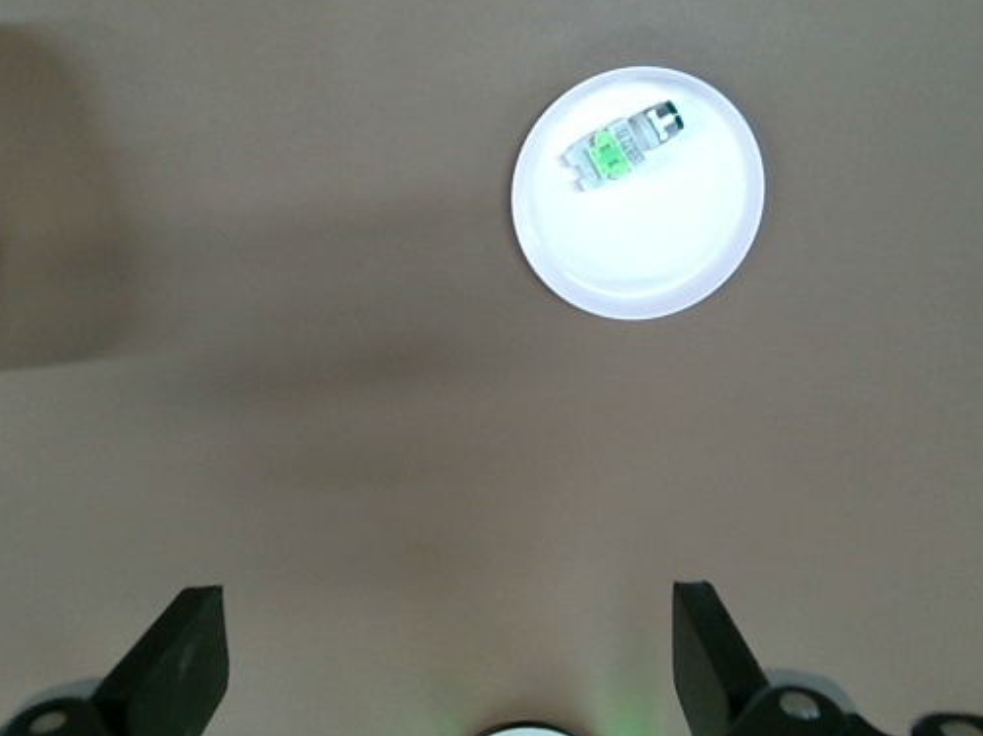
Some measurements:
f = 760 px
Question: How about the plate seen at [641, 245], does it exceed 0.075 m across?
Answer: Yes

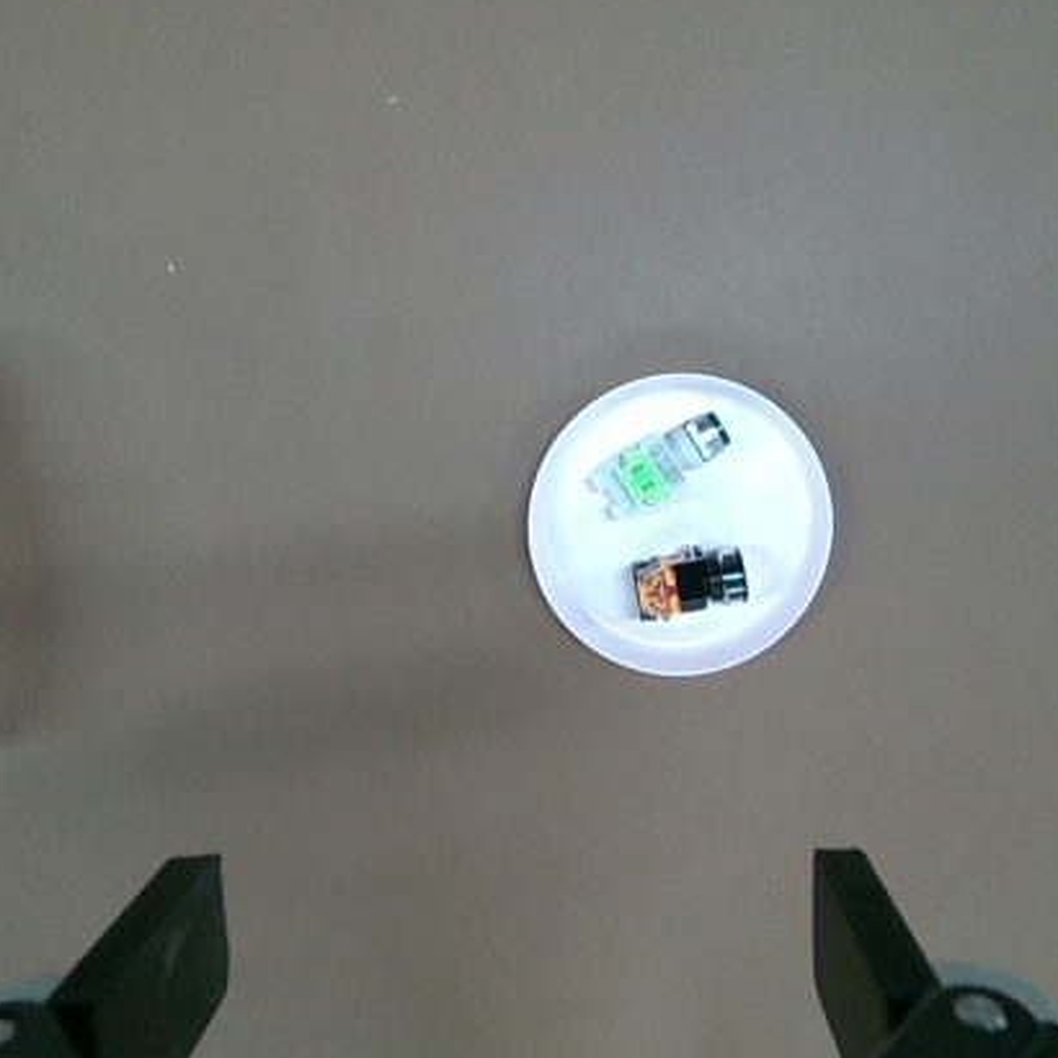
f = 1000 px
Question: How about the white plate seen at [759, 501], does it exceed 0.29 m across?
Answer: No

